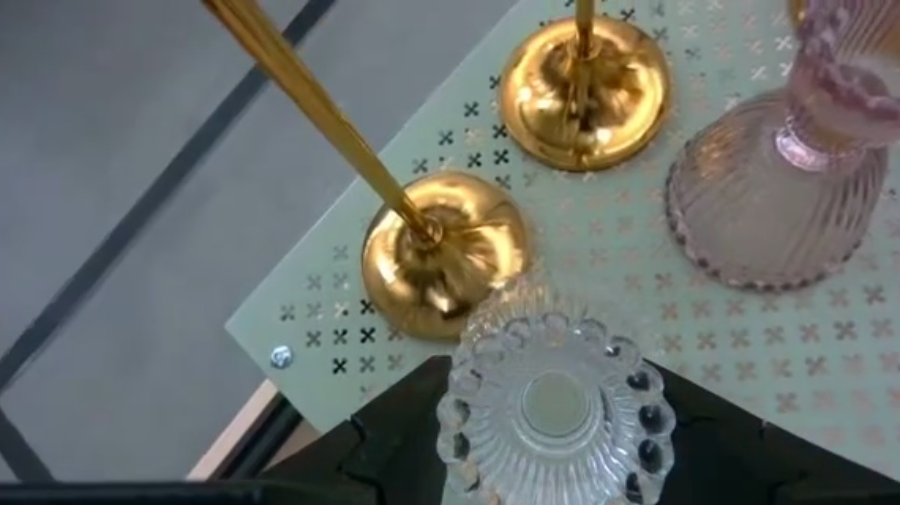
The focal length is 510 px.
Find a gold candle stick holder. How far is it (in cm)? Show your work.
Pixel: (586, 86)
Endpoints: (527, 151), (644, 34)
Apparent span = sqrt((644 - 527)^2 + (151 - 34)^2) = 165 px
Real span: about 6.4 cm
Distance from the camera = focal length * real span / apparent span = 510 * 6.4 / 165 = 19.8 cm
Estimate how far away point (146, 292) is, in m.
1.438
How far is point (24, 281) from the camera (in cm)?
151.8
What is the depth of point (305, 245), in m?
0.214
